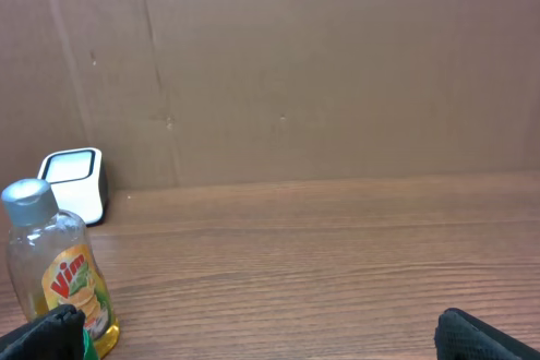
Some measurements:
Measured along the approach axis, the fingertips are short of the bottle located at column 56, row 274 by 14.2 centimeters.
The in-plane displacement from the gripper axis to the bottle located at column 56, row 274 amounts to 15.9 centimeters to the left and 9.2 centimeters down.
